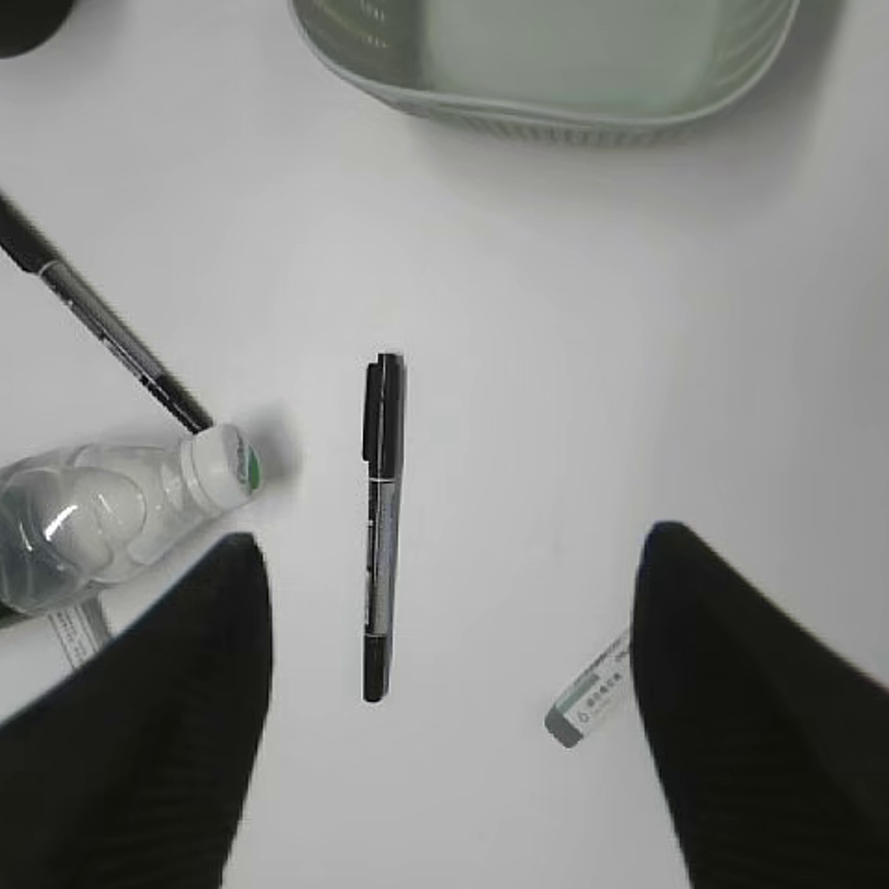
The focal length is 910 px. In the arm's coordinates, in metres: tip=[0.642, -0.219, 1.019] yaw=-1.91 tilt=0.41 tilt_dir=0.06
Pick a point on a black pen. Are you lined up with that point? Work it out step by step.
Black pen: at (17, 236)
Going straight down, the gripper lands at: (543, 441)
Error right in the picture ~ -0.210 m
Error up in the picture ~ 0.082 m
Picture right, in the arm's axes = (cos(yaw), sin(yaw)) = (cos(-1.91), sin(-1.91)) = (-0.333, -0.943)
Picture up, in the arm's axes = (-sin(yaw), cos(yaw)) = (0.943, -0.333)
Move = error right * picture right + error up * picture up = -0.210 * (-0.333, -0.943) + 0.082 * (0.943, -0.333) = (0.147, 0.171) m
Target = tip + move = (0.642, -0.219) + (0.147, 0.171) = (0.789, -0.048) m
Distance to move = sqrt(0.147**2 + 0.171**2) = 0.225 m
Lined up (within 0.02 m)? 0.225 >= 0.02, so no
